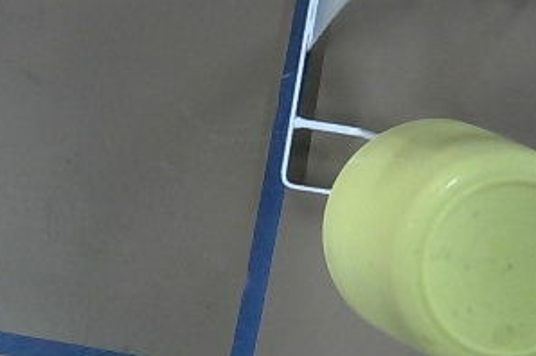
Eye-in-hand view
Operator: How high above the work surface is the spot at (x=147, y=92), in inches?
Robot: About 0.0 in.
